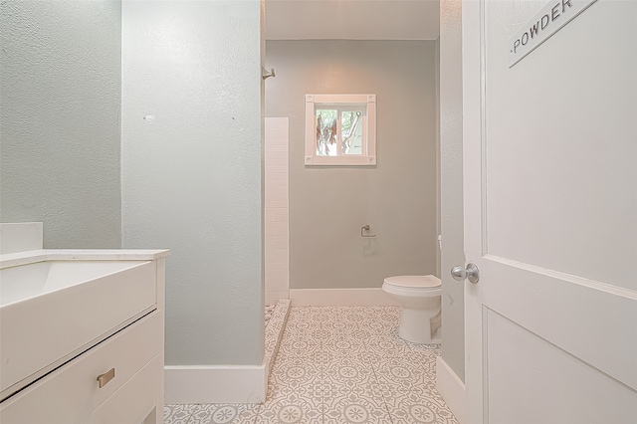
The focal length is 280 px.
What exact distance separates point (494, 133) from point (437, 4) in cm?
241

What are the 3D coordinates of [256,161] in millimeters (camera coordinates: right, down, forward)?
(-318, -257, 1433)

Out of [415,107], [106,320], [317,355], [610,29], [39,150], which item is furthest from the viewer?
[415,107]

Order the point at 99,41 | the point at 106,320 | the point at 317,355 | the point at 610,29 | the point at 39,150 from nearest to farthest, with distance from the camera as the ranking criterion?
1. the point at 610,29
2. the point at 106,320
3. the point at 39,150
4. the point at 99,41
5. the point at 317,355

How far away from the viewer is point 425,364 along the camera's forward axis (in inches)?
69.3

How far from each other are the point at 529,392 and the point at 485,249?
1.12ft

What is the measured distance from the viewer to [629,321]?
16.5 inches

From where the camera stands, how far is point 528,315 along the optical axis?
624 millimetres

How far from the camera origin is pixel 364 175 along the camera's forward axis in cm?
295

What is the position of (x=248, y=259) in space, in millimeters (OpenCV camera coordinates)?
(-358, 241, 1430)

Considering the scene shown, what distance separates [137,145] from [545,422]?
1806 mm

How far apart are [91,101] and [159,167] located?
1.24 ft

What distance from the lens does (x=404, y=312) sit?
7.07 feet

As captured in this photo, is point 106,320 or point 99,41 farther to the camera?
point 99,41

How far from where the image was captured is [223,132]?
143 centimetres

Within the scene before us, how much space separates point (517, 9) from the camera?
0.66 m

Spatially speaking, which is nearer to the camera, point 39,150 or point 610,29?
point 610,29

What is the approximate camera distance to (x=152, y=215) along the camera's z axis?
1.43 metres

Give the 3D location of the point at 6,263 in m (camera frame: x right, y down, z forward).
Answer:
(-0.86, 0.14, 0.77)

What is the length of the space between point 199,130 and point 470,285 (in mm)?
1373

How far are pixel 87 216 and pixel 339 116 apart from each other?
8.15ft

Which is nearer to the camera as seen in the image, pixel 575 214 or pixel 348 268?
pixel 575 214

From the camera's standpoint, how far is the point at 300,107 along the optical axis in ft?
9.59
